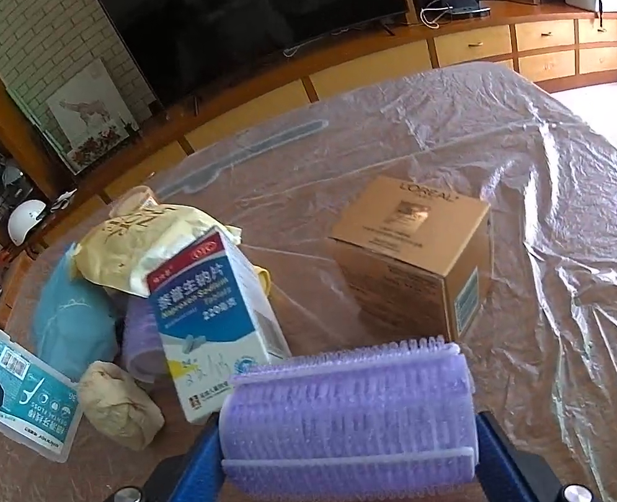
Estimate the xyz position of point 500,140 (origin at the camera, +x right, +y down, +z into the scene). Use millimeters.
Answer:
(144, -92, 263)

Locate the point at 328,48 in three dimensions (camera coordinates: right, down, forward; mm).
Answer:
(67, -964, 1626)

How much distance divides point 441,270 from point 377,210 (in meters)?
0.044

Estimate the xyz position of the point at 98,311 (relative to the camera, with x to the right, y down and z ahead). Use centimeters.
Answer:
(-15.4, 3.6, 24.8)

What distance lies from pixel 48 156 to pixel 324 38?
5.253ft

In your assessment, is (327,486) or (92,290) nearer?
(327,486)

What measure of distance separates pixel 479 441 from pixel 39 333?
0.308m

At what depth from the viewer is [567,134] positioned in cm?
24.7

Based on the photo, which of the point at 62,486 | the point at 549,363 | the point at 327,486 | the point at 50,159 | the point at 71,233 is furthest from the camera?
the point at 50,159

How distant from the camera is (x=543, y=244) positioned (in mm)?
187

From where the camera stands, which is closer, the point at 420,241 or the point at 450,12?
the point at 420,241

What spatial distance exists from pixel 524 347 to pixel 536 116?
0.225m

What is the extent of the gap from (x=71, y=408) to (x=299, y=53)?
6.037 ft

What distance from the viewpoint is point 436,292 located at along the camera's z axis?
0.451 feet

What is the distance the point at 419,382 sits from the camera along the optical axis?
9.2 cm

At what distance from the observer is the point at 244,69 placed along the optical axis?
1668 mm

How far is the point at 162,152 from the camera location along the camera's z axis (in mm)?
1602

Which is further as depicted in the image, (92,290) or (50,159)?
(50,159)

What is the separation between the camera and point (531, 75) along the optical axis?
1.647 meters

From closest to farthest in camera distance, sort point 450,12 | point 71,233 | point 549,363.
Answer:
point 549,363 < point 71,233 < point 450,12

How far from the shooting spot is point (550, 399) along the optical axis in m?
0.131

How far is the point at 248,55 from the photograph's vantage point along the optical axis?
1612 mm

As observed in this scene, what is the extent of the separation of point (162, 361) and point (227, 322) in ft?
0.236
